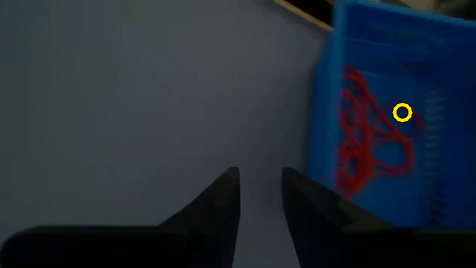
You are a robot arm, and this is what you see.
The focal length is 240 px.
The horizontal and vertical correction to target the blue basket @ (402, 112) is one hundred nineteen millimetres right and six millimetres up.
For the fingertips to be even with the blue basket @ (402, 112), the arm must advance ninety-one millimetres.
